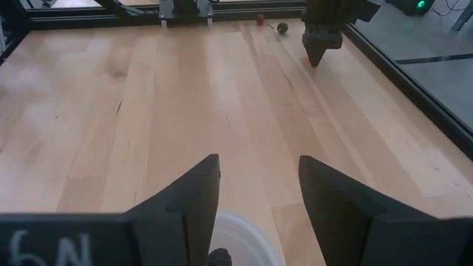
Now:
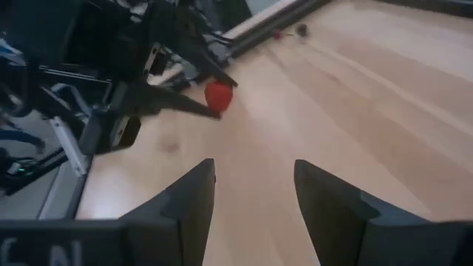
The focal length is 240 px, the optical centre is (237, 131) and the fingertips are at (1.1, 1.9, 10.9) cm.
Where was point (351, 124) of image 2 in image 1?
[286, 125]
